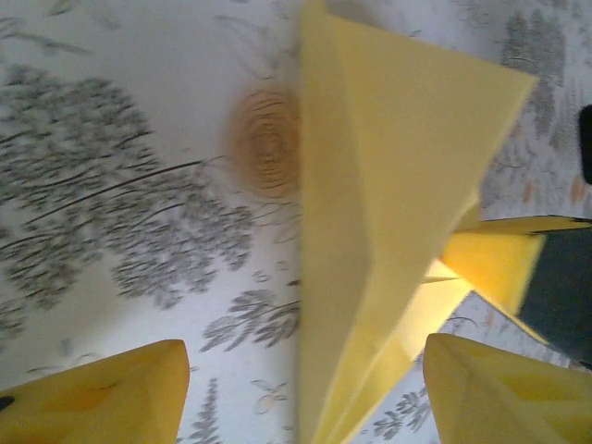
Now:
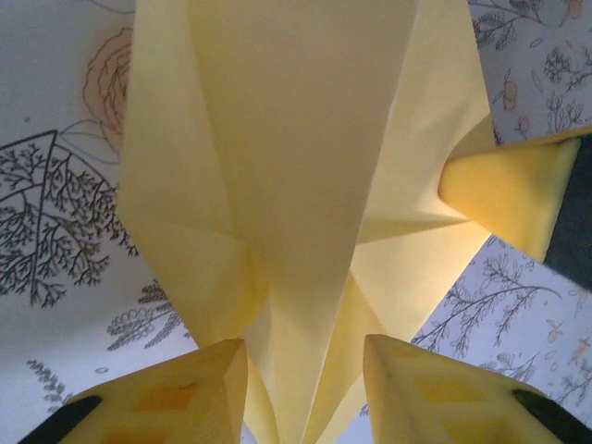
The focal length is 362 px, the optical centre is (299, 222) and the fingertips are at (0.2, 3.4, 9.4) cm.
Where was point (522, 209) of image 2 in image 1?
[503, 274]
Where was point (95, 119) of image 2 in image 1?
[229, 156]
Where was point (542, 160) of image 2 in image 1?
[521, 243]
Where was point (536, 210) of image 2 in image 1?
[514, 276]
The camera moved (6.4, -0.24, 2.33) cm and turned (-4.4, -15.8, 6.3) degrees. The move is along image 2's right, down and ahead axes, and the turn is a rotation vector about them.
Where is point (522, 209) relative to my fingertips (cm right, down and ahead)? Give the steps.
In image 1: (503, 274)
Lens distortion: small
Corrected for the turn = (503, 274) rotated by (4.4, 15.8, -6.3) degrees = (666, 221)
Parallax in x = 666 - 522 = 144 px
Pixels from centre = 666 - 299 = 367 px
Depth = (focal length * move right - pixels from centre * move ahead) / parallax = (362 * 6.4 - 367 * 2.33) / 144 = (2316.8 - 855.11) / 144 = 1461.69 / 144 = 10.2 cm
Right of the camera = (x - centre x) * depth / focal length = (522 - 299) * 10.2 / 362 = 6.3 cm
Down from the camera = (y - centre y) * depth / focal length = (209 - 222) * 10.2 / 362 = -0.4 cm
Offset = (right, down, depth) - fingertips = (6.3, -0.4, 10.2) - (0.2, 3.4, 9.4) = (6.1, -3.8, 0.8) cm
Would closing now pinch that exact spot? no
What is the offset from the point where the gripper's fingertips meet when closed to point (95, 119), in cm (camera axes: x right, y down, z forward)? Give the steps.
In image 1: (229, 156)
Lens distortion: small
Corrected for the turn = (229, 156) rotated by (4.4, 15.8, -6.3) degrees = (321, 131)
Parallax in x = 321 - 95 = 226 px
Pixels from centre = 321 - 299 = 22 px
Depth = (focal length * move right - pixels from centre * move ahead) / parallax = (362 * 6.4 - 22 * 2.33) / 226 = (2316.8 - 51.26) / 226 = 2265.54 / 226 = 10.0 cm
Right of the camera = (x - centre x) * depth / focal length = (95 - 299) * 10.0 / 362 = -5.6 cm
Down from the camera = (y - centre y) * depth / focal length = (119 - 222) * 10.0 / 362 = -2.8 cm
Offset = (right, down, depth) - fingertips = (-5.6, -2.8, 10.0) - (0.2, 3.4, 9.4) = (-5.8, -6.2, 0.6) cm
Would closing now pinch that exact spot? no
